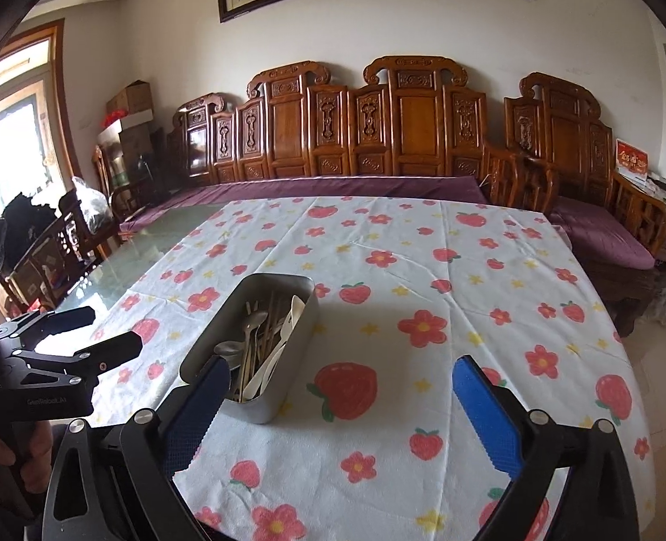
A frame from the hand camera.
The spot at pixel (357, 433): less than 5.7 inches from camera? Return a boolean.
false
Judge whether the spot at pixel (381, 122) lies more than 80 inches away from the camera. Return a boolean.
false
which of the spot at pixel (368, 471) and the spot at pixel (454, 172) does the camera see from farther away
the spot at pixel (454, 172)
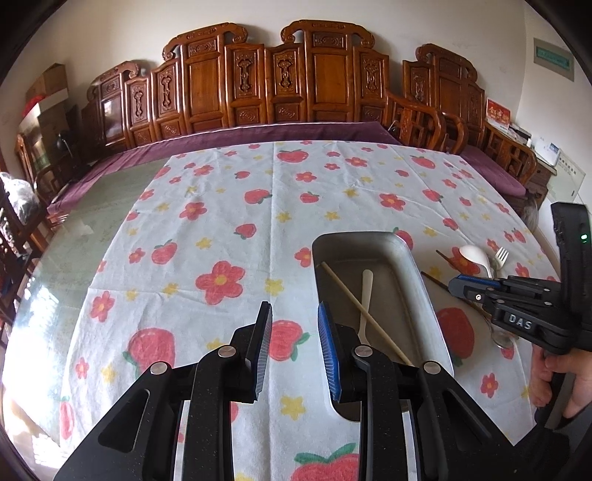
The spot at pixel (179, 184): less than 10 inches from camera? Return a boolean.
false
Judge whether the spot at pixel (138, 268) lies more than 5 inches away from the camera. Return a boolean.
true
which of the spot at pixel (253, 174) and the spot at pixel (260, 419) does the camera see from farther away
the spot at pixel (253, 174)
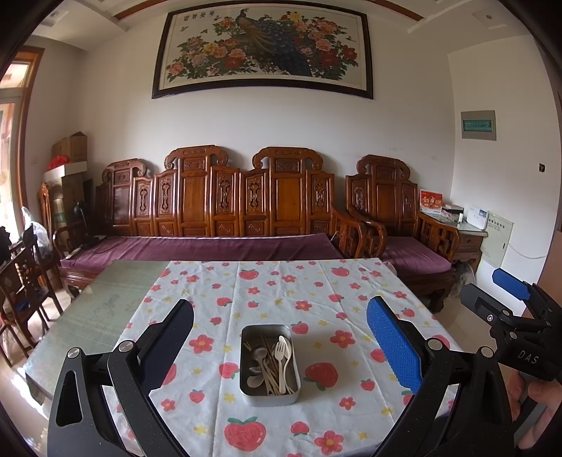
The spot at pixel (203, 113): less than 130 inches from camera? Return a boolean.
true
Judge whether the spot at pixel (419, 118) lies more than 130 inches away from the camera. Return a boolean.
false
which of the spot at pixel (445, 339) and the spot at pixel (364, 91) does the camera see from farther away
the spot at pixel (364, 91)
